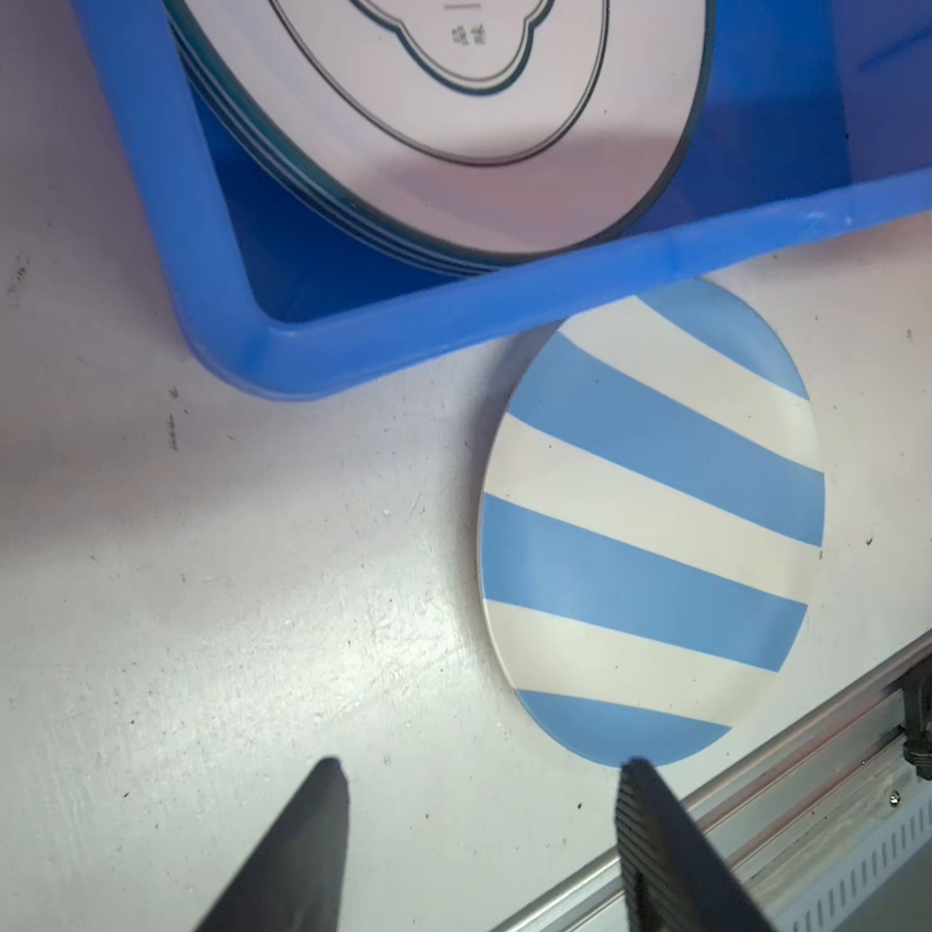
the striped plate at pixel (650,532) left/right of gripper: right
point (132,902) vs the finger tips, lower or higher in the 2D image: lower
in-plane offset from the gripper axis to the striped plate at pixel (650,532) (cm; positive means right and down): [7.8, 5.4]
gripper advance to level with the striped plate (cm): 15.9
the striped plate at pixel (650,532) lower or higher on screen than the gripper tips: higher
